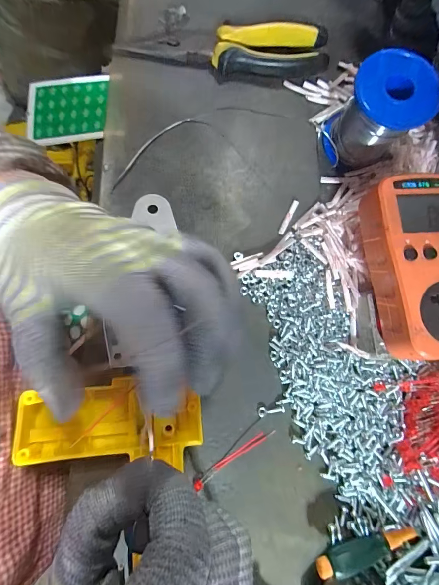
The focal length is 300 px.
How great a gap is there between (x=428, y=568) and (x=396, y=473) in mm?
67

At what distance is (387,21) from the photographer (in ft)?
0.944

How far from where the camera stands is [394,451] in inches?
9.00

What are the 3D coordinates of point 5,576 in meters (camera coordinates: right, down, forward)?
(-0.123, 0.164, 0.178)

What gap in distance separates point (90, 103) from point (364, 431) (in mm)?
356

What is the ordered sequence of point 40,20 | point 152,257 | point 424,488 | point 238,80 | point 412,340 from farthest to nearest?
point 40,20
point 238,80
point 424,488
point 412,340
point 152,257

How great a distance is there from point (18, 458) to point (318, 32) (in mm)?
395

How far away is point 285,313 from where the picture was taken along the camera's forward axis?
9.53 inches

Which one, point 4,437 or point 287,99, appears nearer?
point 4,437

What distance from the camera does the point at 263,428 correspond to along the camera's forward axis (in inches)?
9.11

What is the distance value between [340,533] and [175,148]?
32.7cm

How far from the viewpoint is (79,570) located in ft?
0.397

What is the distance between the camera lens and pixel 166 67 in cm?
26.3

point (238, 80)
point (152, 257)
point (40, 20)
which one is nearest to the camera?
point (152, 257)

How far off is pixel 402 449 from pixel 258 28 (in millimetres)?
362

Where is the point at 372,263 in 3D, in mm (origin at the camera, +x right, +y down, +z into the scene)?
(109, -21, 214)

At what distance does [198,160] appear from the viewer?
25.7 centimetres

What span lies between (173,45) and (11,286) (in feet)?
0.811

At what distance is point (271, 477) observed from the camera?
0.229 m

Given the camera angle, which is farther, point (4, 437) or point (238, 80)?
point (238, 80)

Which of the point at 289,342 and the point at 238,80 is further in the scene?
the point at 238,80

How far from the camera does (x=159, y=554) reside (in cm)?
10.7

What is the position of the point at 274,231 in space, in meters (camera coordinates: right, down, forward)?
(0.047, -0.052, 0.254)
